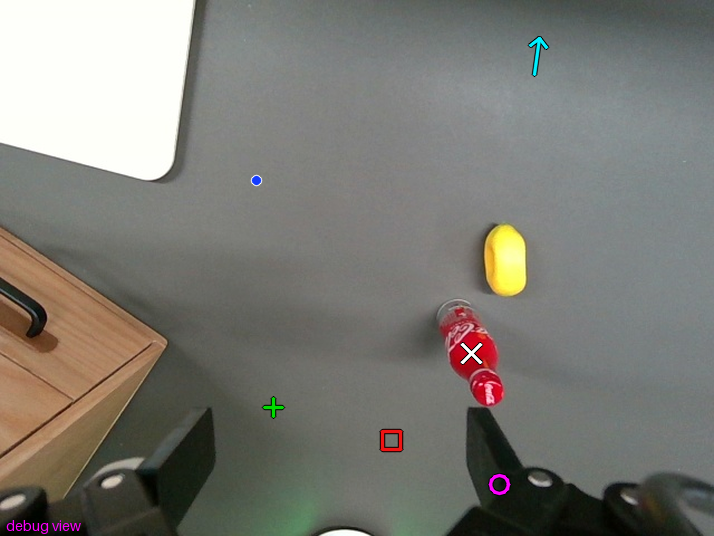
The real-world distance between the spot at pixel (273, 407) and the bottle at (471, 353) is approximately 0.310 m.
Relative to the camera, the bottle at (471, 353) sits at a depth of 0.428 m.
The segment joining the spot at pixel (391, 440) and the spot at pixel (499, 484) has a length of 0.541 m.
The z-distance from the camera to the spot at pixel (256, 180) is 0.521 m.
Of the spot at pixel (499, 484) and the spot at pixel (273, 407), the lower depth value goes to the spot at pixel (499, 484).
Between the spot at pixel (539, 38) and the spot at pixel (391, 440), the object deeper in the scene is the spot at pixel (391, 440).
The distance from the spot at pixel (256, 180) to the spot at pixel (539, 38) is 0.361 m.
